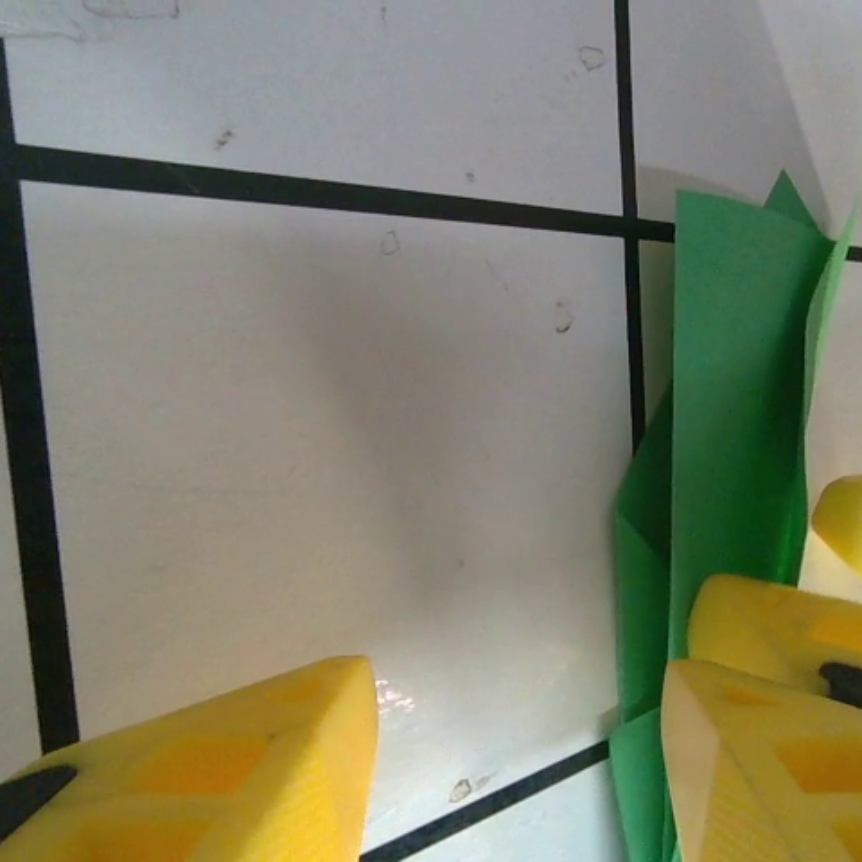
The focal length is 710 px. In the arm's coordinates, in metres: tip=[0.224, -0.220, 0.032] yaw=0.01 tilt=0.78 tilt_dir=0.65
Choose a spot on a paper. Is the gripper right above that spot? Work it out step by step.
Paper: pixel (712, 498)
Where the gripper would land: (424, 648)
Offset right in the image ≈ 0.060 m
Offset up in the image ≈ 0.020 m
Image right, in the arm's axes = (cos(yaw), sin(yaw)) = (cos(0.01), sin(0.01)) = (1.000, 0.010)
Image up, in the arm's axes = (-sin(yaw), cos(yaw)) = (-0.010, 1.000)
Move = offset right × image right + offset up × image up = 0.060 × (1.000, 0.010) + 0.020 × (-0.010, 1.000) = (0.060, 0.021) m
Goal = tip + move = (0.224, -0.220) + (0.060, 0.021) = (0.284, -0.199) m
Distance to move = √(0.060² + 0.021²) = 0.064 m
Lined up (within 0.02 m)? 0.064 ≥ 0.02, so no
